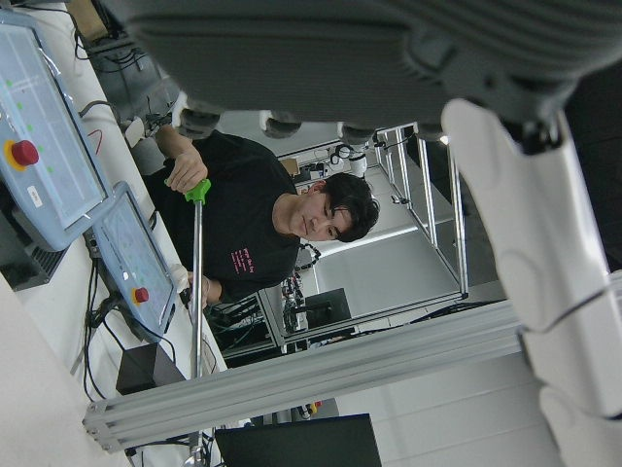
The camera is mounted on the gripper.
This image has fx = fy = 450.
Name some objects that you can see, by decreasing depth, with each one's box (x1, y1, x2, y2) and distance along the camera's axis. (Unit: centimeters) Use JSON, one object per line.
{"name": "black monitor", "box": [215, 413, 381, 467], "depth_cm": 92.9}
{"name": "black box", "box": [116, 343, 186, 395], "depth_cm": 78.4}
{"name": "black box", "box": [0, 182, 66, 291], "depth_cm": 60.3}
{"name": "aluminum profile beam", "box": [84, 303, 519, 451], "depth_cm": 53.2}

